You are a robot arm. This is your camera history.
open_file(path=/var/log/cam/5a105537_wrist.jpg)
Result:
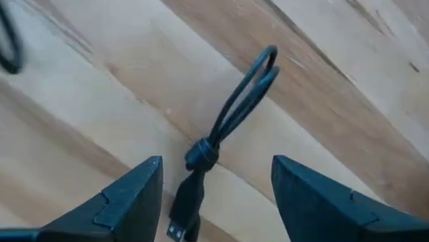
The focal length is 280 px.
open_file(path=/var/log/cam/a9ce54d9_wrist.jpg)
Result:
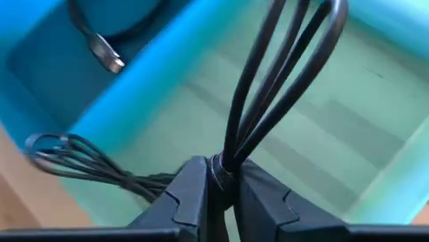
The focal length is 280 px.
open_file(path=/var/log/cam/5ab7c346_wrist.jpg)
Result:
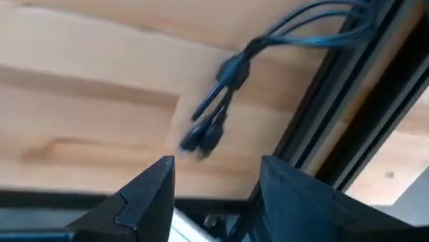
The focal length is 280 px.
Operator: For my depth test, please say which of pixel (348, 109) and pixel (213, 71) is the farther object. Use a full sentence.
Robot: Comparing pixel (213, 71) and pixel (348, 109), the more distant object is pixel (348, 109).
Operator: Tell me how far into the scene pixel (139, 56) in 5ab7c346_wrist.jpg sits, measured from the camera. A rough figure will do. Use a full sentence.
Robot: In camera coordinates, pixel (139, 56) in 5ab7c346_wrist.jpg has a depth of 17 centimeters.
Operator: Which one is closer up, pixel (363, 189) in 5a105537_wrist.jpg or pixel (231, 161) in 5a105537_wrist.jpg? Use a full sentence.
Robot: Comparing pixel (363, 189) in 5a105537_wrist.jpg with pixel (231, 161) in 5a105537_wrist.jpg, the nearer to the camera is pixel (231, 161) in 5a105537_wrist.jpg.
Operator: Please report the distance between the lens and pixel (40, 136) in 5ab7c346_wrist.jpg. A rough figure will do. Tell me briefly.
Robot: Measured from the camera, pixel (40, 136) in 5ab7c346_wrist.jpg is 18 centimeters away.
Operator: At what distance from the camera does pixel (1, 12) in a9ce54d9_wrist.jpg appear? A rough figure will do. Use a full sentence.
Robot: Looking through the camera, pixel (1, 12) in a9ce54d9_wrist.jpg is about 27 centimeters away.
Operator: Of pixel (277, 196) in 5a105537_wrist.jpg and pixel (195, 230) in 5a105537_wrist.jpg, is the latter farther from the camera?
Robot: yes
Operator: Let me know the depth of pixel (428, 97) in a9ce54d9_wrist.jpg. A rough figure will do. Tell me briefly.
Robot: The depth of pixel (428, 97) in a9ce54d9_wrist.jpg is 24 centimeters.
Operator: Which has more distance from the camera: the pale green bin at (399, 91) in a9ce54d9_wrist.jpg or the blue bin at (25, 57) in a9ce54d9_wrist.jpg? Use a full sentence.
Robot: Given the blue bin at (25, 57) in a9ce54d9_wrist.jpg and the pale green bin at (399, 91) in a9ce54d9_wrist.jpg, the farther one from the lens is the blue bin.
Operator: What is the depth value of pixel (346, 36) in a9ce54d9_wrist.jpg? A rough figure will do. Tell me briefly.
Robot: The depth at pixel (346, 36) in a9ce54d9_wrist.jpg is 26 centimeters.
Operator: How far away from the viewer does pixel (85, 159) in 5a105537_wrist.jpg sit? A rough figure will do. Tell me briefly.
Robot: Pixel (85, 159) in 5a105537_wrist.jpg lies at roughly 17 centimeters from the camera.
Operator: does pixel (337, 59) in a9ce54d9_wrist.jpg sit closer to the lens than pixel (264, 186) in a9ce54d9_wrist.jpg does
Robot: no
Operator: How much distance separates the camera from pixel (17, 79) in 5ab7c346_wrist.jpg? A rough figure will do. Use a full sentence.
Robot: The camera sees pixel (17, 79) in 5ab7c346_wrist.jpg at a depth of 16 centimeters.
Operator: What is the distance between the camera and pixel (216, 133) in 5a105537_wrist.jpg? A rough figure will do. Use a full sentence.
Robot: Along the camera's viewing axis, pixel (216, 133) in 5a105537_wrist.jpg is 18 centimeters out.
